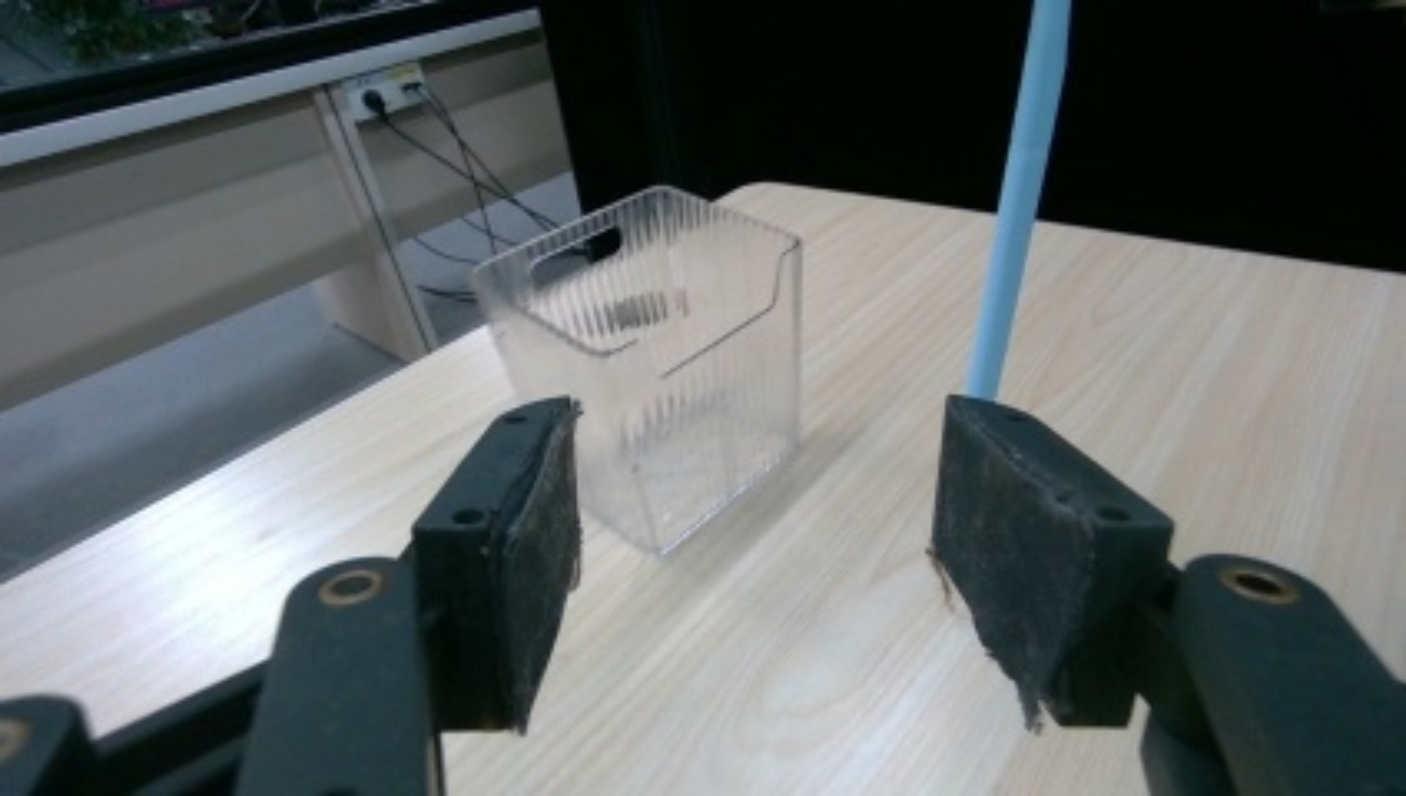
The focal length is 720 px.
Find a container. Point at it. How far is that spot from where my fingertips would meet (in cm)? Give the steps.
Where the fingertips would meet: at (764, 446), depth ≈ 11.4 cm
Container: at (641, 306), depth ≈ 35.3 cm
Ahead = object depth - fingertip depth = 35.3 - 11.4 = 23.9 cm
Right of the fingertips ≈ -4.0 cm
Down from the fingertips ≈ -5.2 cm
Total distance = √(ahead² + right² + down²) = √(23.9² + (-4.0)² + (-5.2)²) = 24.8 cm
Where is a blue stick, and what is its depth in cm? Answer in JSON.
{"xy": [1046, 44], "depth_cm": 14.9}
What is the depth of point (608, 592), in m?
0.293
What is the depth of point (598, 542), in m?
0.316
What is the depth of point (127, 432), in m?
1.631
